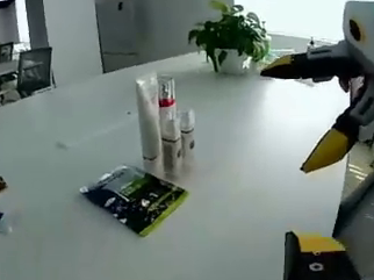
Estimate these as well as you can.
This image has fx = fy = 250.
The image puts the green packet located at (136, 198) at a depth of 40 centimeters.
From the viewpoint of this photo, the skincare bottles located at (168, 126) are 41 centimeters away.
The camera's distance to the spot at pixel (96, 184) comes out to 43 centimeters.
For the spot at pixel (209, 78) versus the spot at pixel (6, 277), closer to the camera is the spot at pixel (6, 277).
Of the spot at pixel (168, 168) and the spot at pixel (250, 242), the more remote from the camera is the spot at pixel (168, 168).
